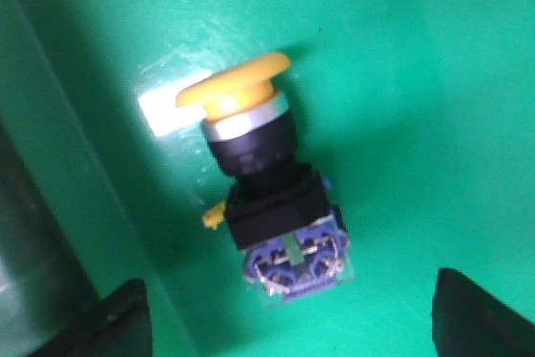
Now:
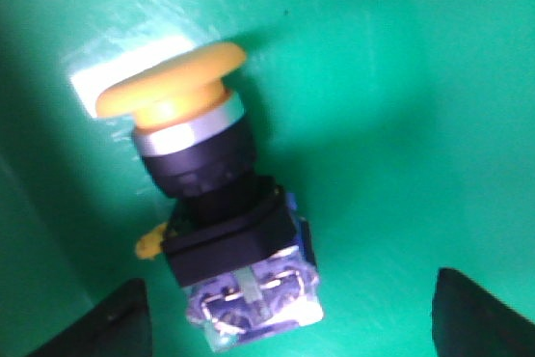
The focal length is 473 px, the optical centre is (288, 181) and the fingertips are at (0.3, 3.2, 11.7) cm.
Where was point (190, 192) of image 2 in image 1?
[247, 169]
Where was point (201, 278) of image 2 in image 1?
[255, 242]
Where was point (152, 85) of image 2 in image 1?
[220, 82]
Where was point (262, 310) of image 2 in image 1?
[304, 271]
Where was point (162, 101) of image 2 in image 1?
[228, 95]
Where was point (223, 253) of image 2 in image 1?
[272, 220]
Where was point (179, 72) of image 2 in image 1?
[240, 73]
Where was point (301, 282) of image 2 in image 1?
[336, 247]
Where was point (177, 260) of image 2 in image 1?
[237, 227]
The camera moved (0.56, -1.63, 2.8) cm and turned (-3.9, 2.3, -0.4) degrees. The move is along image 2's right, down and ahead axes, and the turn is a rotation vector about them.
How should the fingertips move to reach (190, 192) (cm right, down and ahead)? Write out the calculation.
Same point in image 1: (247, 169)
Lens distortion: small
Without the rotation = (247, 169) rotated by (3.9, -2.3, 0.4) degrees = (228, 136)
Shift in y = 136 - 192 = -56 px
Pixels from centre = 136 - 181 = -45 px
Depth = (focal length * move down - pixels from centre * move ahead) / shift = (473 * (-1.63) - (-45) * 2.8) / (-56) = (-770.99 - (-126)) / (-56) = -644.99 / (-56) = 11.5 cm
Right of the camera = (x - centre x) * depth / focal length = (190 - 288) * 11.5 / 473 = -2.4 cm
Down from the camera = (y - centre y) * depth / focal length = (192 - 181) * 11.5 / 473 = 0.3 cm
Offset = (right, down, depth) - fingertips = (-2.4, 0.3, 11.5) - (0.3, 3.2, 11.7) = (-2.7, -2.9, -0.2) cm
Would the fingertips close on that exact spot? no
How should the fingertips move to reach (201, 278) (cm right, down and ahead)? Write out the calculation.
Same point in image 1: (255, 242)
Lens distortion: small
Without the rotation = (255, 242) rotated by (3.9, -2.3, 0.4) degrees = (236, 209)
Shift in y = 209 - 278 = -69 px
Pixels from centre = 209 - 181 = 28 px
Depth = (focal length * move down - pixels from centre * move ahead) / shift = (473 * (-1.63) - 28 * 2.8) / (-69) = (-770.99 - 78.4) / (-69) = -849.39 / (-69) = 12.3 cm
Right of the camera = (x - centre x) * depth / focal length = (201 - 288) * 12.3 / 473 = -2.3 cm
Down from the camera = (y - centre y) * depth / focal length = (278 - 181) * 12.3 / 473 = 2.5 cm
Offset = (right, down, depth) - fingertips = (-2.3, 2.5, 12.3) - (0.3, 3.2, 11.7) = (-2.6, -0.7, 0.6) cm
Would the fingertips close on that exact spot? maybe
